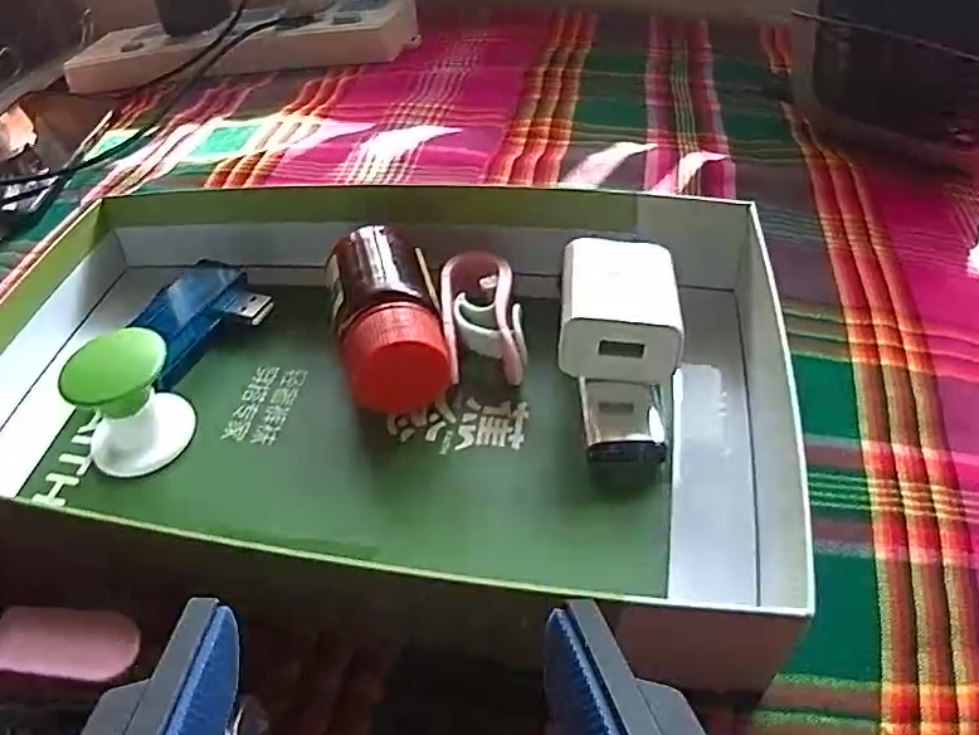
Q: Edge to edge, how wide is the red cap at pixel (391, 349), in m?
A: 0.028 m
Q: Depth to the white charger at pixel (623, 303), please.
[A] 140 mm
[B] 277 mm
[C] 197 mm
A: [C] 197 mm
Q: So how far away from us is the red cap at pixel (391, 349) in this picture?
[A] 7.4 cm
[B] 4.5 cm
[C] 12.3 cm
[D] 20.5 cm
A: [D] 20.5 cm
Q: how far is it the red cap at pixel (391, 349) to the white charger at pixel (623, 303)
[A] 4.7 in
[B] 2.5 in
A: [B] 2.5 in
